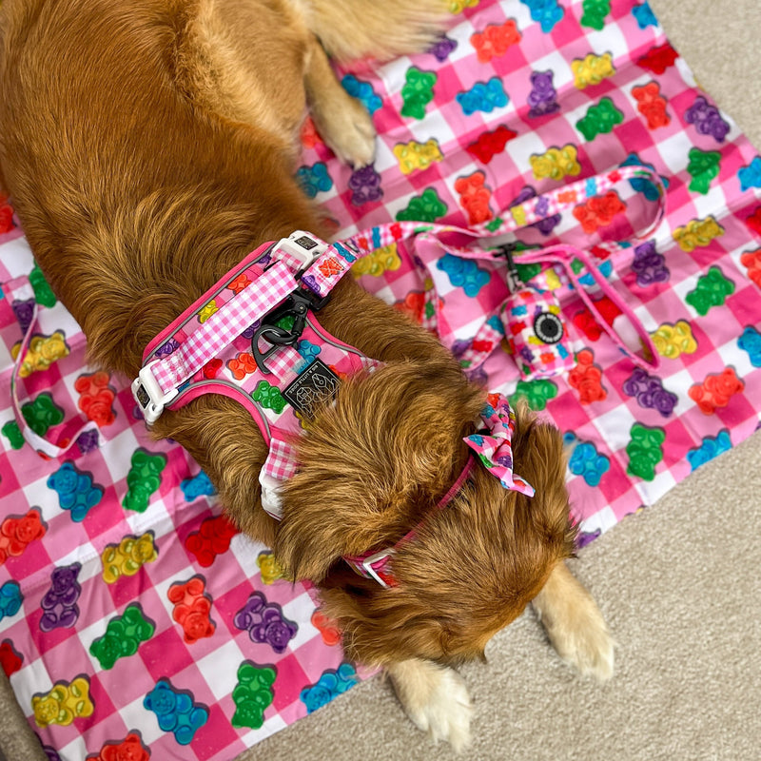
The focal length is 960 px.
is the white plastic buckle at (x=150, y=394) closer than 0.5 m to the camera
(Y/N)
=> N
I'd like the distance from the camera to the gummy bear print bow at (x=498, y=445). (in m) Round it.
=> Its depth is about 0.84 m.
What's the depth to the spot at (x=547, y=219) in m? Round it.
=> Estimated at 1.27 m.
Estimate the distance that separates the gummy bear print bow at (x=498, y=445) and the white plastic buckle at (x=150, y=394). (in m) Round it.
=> About 0.32 m apart.
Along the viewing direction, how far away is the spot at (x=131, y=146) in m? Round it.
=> It's 0.98 m away.
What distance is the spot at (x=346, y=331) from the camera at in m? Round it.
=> Roughly 0.94 m.
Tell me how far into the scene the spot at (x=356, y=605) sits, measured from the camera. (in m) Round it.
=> The depth is 0.88 m.
